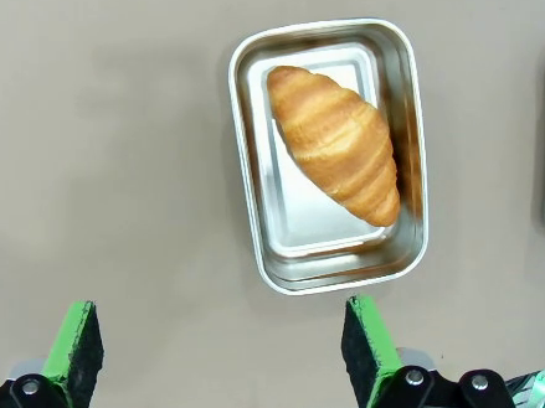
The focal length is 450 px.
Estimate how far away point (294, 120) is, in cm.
30.1
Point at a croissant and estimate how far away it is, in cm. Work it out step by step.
Position in the image: (335, 135)
Endpoints: (307, 175), (371, 104)
Apparent span = √((371 − 307)² + (175 − 104)²) = 96 px
Actual span ≈ 6.8 cm
Depth = focal length × actual span ÷ apparent span = 450 × 6.8 ÷ 96 = 31.9 cm
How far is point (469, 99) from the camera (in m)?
0.328
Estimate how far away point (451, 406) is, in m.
0.085
